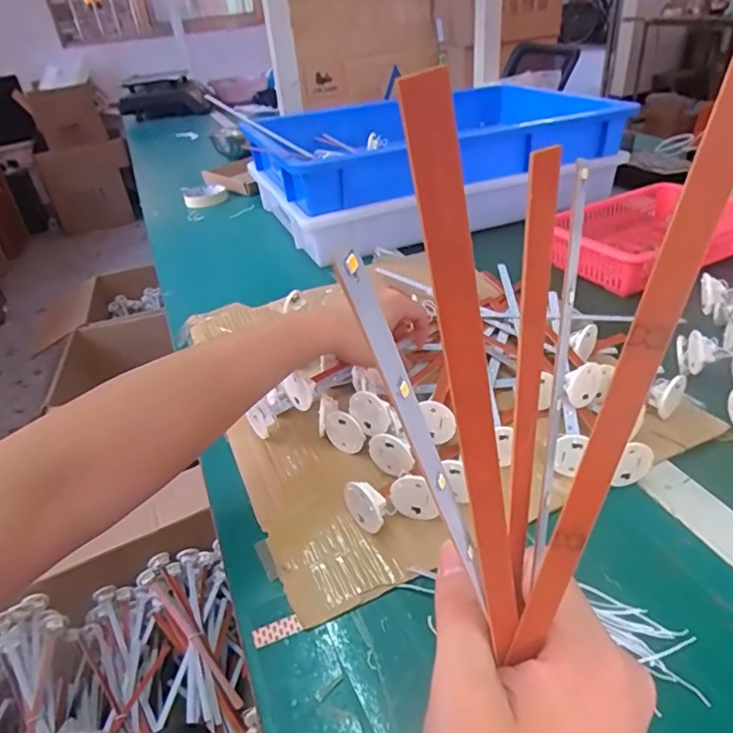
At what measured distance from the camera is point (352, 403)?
44.5cm

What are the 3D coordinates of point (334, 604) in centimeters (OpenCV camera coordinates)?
(-2.1, 15.4, 35.2)

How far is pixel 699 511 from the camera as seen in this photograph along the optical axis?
38.5 centimetres

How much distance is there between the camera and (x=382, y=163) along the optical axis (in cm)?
75.8

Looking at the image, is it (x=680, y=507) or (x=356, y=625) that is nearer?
(x=356, y=625)

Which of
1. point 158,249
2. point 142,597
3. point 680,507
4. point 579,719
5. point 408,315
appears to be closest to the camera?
point 579,719

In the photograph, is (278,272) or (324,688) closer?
(324,688)

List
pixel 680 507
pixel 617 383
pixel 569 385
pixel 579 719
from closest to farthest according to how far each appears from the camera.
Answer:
pixel 617 383 < pixel 579 719 < pixel 680 507 < pixel 569 385

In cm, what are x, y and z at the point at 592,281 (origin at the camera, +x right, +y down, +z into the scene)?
(27.4, -10.3, 66.1)

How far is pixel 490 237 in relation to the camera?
2.847 ft

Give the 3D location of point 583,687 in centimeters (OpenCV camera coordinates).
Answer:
(6.8, 10.0, 17.0)

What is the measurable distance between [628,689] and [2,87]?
2.508m

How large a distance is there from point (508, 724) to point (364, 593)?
0.642ft

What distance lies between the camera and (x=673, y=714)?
28.2 centimetres

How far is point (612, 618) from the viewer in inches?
12.82

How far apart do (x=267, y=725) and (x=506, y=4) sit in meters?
2.665

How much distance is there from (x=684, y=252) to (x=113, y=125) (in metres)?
2.901

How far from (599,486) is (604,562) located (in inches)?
9.53

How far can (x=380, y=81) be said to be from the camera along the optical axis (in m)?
1.356

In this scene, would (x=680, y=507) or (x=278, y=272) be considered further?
(x=278, y=272)

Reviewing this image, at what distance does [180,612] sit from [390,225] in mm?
734

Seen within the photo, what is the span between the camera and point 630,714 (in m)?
0.175

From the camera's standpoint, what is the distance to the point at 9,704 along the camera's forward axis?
2.727 feet
